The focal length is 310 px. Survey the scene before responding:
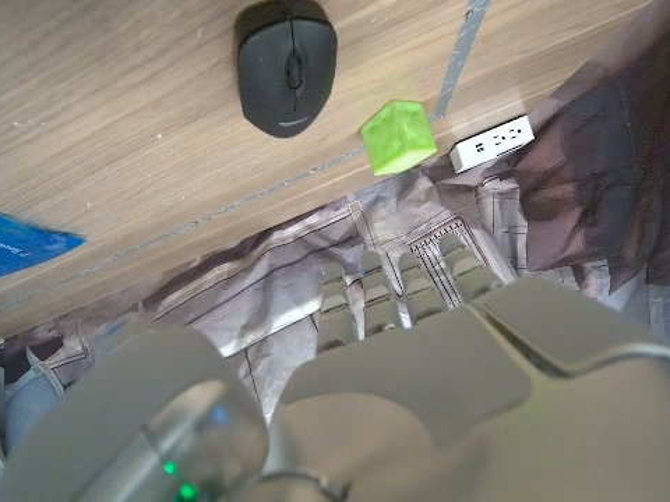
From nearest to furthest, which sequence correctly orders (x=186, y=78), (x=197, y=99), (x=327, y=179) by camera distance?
(x=186, y=78) → (x=197, y=99) → (x=327, y=179)

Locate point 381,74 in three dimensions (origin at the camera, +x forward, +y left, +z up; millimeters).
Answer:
(259, -40, 135)

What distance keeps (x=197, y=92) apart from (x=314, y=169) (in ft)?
0.802

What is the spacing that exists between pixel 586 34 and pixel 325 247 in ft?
1.798

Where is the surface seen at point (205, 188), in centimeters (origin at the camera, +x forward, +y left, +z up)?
(37.1, 14.7, 6.5)

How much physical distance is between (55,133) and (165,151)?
0.231 ft

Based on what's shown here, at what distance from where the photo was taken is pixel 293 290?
28.80 inches

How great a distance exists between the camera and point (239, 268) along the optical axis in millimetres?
755

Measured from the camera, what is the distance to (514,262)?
0.631 m

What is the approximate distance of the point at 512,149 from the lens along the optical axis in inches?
24.43

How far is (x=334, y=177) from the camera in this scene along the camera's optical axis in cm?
52.3

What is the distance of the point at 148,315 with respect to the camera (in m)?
0.775

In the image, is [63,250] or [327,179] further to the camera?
[327,179]

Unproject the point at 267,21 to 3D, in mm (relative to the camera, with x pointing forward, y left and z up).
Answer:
(156, 32, 102)

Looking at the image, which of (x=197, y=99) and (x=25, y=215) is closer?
(x=197, y=99)

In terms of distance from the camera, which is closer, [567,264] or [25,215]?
[25,215]

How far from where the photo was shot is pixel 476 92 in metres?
0.376

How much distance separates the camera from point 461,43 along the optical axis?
0.255 meters

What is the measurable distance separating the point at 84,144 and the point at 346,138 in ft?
0.796

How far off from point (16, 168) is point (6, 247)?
13.1 cm

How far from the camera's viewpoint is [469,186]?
0.645 metres

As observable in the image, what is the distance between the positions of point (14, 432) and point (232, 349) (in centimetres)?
61.6

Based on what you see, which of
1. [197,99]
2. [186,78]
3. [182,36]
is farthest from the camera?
[197,99]
